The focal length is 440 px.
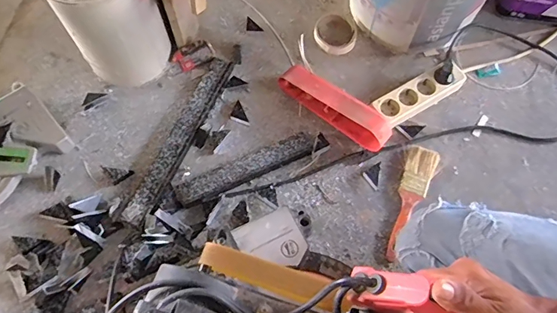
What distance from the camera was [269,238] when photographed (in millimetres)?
691

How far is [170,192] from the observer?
781 mm

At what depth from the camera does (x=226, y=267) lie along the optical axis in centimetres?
51.5

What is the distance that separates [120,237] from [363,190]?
0.433m

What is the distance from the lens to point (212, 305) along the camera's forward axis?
473 mm

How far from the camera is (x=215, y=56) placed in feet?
2.990

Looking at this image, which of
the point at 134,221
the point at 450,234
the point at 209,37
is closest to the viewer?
the point at 450,234

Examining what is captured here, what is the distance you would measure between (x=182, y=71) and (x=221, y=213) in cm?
31.7

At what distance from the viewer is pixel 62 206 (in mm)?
778

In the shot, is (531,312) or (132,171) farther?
(132,171)

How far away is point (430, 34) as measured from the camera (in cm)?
86.2

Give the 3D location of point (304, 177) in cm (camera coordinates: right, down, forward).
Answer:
(4.8, 4.0, 81.4)

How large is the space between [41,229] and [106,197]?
116 mm

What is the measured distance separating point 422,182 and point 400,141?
0.303 ft

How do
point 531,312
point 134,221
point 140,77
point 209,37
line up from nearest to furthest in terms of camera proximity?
1. point 531,312
2. point 134,221
3. point 140,77
4. point 209,37

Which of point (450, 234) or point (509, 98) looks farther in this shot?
point (509, 98)

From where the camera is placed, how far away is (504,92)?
87.9 centimetres

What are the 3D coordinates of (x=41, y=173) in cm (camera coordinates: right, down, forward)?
(-43.7, 3.1, 81.1)

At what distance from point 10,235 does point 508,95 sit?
963 millimetres

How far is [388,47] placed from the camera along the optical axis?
3.023 feet

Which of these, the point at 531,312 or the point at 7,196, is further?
the point at 7,196

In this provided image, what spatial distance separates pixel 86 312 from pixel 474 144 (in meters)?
0.741

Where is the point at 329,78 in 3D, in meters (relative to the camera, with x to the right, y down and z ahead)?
(0.104, -0.159, 0.900)
